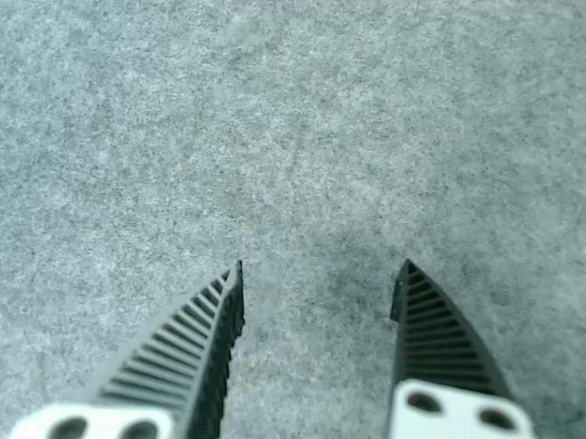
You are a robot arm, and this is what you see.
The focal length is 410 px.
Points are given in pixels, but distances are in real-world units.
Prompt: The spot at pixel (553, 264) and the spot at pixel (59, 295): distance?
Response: 8.9 inches or so.

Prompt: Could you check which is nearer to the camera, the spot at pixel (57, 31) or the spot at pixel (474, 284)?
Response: The spot at pixel (474, 284) is nearer.

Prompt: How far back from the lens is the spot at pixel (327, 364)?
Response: Approximately 7.2 inches.

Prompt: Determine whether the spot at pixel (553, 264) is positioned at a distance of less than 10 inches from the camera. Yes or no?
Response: Yes.

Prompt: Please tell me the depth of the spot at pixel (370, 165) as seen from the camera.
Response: It's 7.7 inches away.

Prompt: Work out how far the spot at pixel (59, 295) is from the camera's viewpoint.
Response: The camera is 7.7 inches from the spot at pixel (59, 295).

